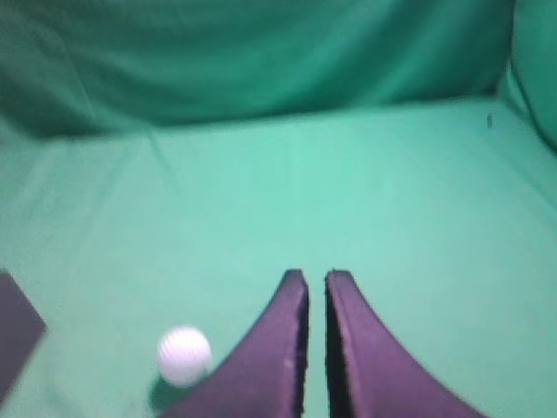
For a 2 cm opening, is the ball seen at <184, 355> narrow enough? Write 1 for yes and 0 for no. 0
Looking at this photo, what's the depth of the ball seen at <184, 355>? 35.6 cm
